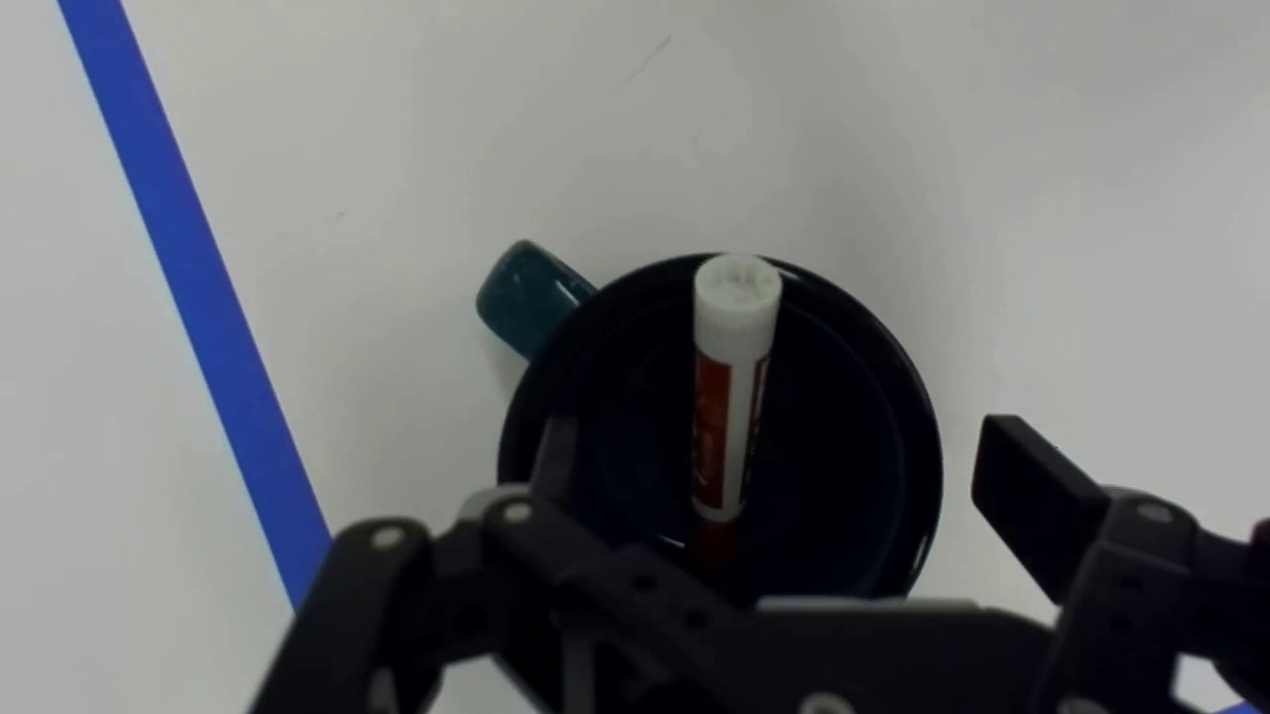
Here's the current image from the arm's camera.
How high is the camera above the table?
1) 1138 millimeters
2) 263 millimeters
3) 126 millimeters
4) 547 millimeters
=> 2
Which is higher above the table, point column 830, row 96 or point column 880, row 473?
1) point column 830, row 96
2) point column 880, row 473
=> 2
